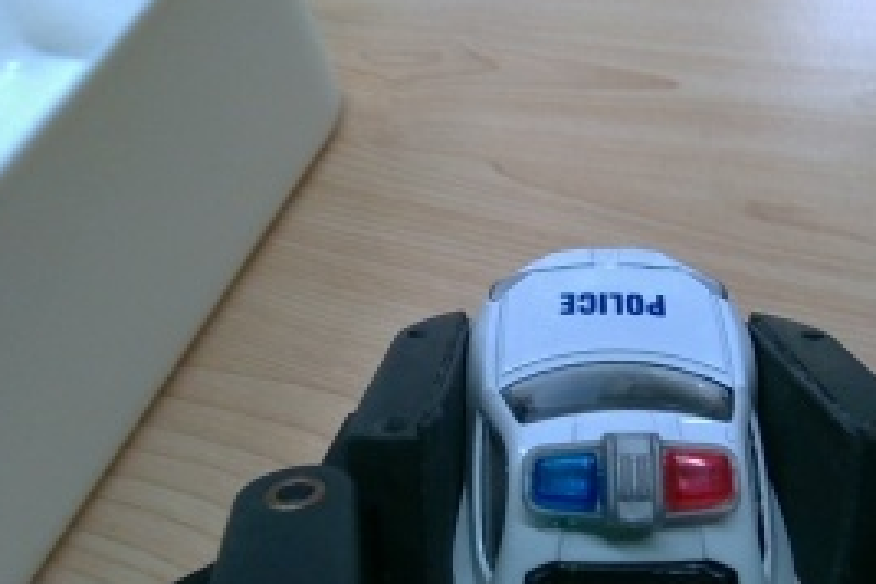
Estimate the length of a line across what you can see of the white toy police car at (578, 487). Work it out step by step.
Physical size ~ 3.6 cm
Endpoints: (467, 487), (769, 487)
Apparent size = 769 - 467 = 302 px
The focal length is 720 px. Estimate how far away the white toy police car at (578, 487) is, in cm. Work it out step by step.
Distance from the camera = focal length * physical size / apparent size = 720 * 3.6 / 302 = 8.6 cm
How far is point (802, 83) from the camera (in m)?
0.26
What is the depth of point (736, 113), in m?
0.26
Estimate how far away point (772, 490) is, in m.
0.09
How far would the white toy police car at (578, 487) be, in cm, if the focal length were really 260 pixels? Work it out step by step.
Distance from the camera = focal length * physical size / apparent size = 260 * 3.6 / 302 = 3.1 cm
